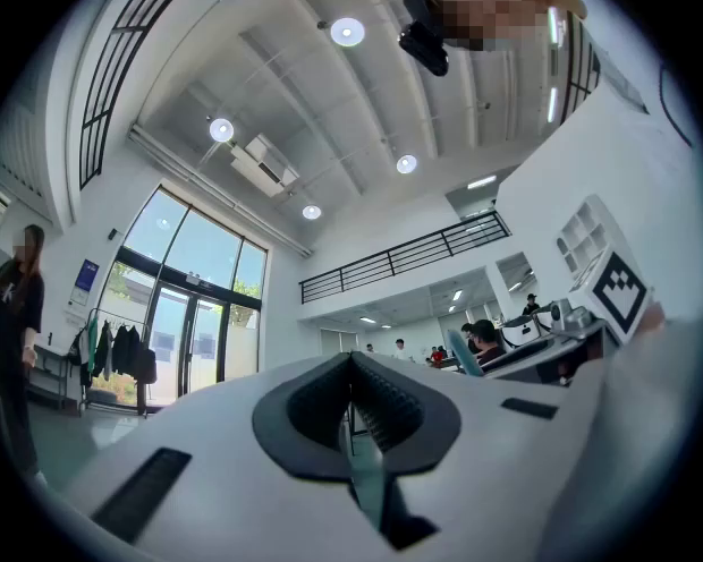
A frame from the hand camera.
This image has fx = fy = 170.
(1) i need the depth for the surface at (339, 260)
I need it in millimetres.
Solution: 5175 millimetres.
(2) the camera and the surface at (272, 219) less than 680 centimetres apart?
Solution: Yes.
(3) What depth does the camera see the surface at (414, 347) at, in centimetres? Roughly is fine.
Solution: 755 centimetres.
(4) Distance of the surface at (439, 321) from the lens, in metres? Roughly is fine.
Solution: 7.70 metres.
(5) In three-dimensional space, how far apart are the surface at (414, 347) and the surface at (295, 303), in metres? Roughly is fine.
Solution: 5.82 metres.
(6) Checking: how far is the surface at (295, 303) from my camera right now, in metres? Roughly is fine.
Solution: 5.16 metres.
